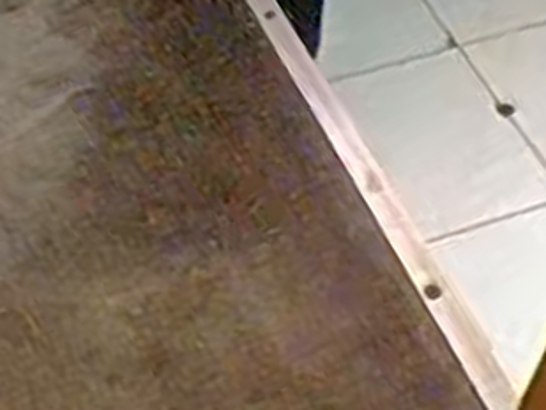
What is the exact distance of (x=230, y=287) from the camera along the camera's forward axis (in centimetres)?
53.7

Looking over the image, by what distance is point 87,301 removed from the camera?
1.754 feet

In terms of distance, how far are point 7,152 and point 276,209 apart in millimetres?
125

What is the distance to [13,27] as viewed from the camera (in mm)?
638

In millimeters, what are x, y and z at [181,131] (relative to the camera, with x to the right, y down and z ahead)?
(-42, -33, 591)

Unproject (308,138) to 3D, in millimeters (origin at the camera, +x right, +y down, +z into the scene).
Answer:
(16, -30, 592)

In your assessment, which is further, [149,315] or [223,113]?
[223,113]

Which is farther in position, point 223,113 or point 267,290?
point 223,113

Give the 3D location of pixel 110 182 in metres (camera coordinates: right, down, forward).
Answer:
(-0.072, -0.010, 0.573)

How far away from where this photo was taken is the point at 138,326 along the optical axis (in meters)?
0.530

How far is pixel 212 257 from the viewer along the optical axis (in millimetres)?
545

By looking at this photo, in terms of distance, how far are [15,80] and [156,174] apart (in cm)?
9.2

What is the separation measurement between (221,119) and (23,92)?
0.315 ft

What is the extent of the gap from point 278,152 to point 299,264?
0.064 metres

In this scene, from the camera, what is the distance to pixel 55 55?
625 mm

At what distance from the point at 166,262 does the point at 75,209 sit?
5.1cm

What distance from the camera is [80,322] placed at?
53.1 cm

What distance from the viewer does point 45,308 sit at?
534 millimetres

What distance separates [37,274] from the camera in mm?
542

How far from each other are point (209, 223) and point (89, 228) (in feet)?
0.169
